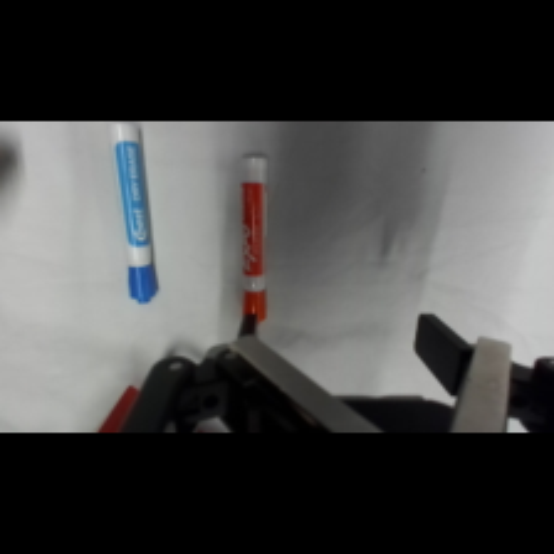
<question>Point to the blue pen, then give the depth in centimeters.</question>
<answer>(134, 216), 20.7 cm</answer>
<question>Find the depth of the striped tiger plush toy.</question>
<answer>No striped tiger plush toy visible.</answer>
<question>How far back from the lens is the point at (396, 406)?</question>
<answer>8.4 cm.</answer>
